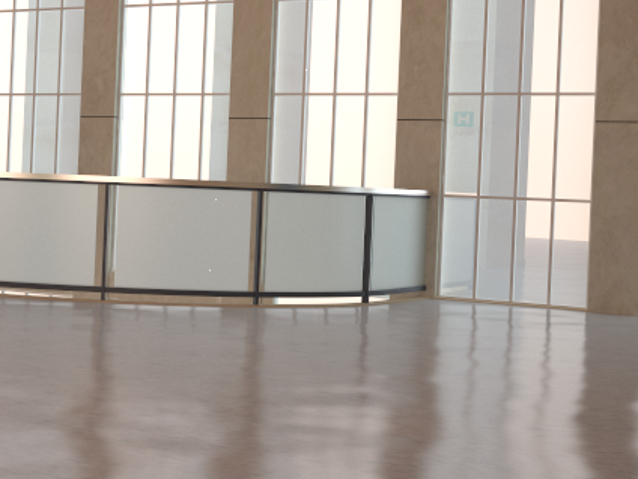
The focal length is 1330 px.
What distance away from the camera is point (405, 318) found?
18.3 meters

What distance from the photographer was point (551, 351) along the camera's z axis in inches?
592

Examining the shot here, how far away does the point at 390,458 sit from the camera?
8440 millimetres

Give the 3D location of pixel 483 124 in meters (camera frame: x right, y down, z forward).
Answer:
(2.67, -1.88, 21.88)

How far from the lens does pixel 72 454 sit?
8.03 meters

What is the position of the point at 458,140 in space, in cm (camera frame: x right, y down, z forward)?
(228, -163, 2209)

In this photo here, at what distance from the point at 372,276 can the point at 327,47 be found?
4.80 meters

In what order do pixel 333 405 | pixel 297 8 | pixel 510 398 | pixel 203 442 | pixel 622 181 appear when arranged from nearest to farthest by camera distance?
1. pixel 203 442
2. pixel 333 405
3. pixel 510 398
4. pixel 622 181
5. pixel 297 8

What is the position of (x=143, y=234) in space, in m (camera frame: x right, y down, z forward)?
(-2.47, -0.07, 18.65)

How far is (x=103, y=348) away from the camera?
13280 mm

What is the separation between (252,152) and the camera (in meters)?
23.6

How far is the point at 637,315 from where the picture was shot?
2068 centimetres

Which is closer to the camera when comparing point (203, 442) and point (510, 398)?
point (203, 442)

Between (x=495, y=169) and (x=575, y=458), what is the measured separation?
13319 mm

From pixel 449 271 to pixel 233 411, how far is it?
1264cm

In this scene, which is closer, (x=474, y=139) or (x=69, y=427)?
(x=69, y=427)

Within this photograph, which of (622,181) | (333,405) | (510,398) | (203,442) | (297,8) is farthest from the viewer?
(297,8)

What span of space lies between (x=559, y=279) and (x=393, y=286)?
8.67 ft

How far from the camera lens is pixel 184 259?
738 inches

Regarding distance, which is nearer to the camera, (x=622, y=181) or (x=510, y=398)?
(x=510, y=398)

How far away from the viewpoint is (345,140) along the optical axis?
2299cm

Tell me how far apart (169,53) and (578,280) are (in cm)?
863

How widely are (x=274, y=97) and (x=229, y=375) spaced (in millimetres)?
12336
